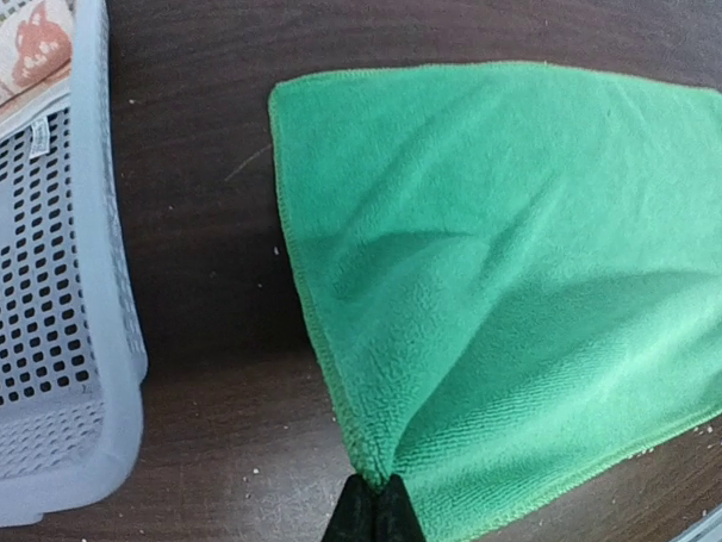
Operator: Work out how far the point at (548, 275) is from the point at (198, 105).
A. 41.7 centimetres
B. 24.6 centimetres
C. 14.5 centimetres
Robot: B
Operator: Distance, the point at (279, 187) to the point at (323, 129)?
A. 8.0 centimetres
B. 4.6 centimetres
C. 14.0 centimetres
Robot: B
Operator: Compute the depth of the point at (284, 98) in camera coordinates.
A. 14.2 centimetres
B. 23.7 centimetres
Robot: B
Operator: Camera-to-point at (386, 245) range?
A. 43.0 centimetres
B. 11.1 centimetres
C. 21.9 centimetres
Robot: C
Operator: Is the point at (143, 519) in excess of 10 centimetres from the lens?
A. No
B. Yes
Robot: B
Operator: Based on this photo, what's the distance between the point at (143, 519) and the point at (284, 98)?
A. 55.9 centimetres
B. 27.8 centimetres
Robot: B
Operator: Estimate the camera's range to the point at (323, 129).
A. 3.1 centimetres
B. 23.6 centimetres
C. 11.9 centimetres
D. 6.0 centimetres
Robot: B
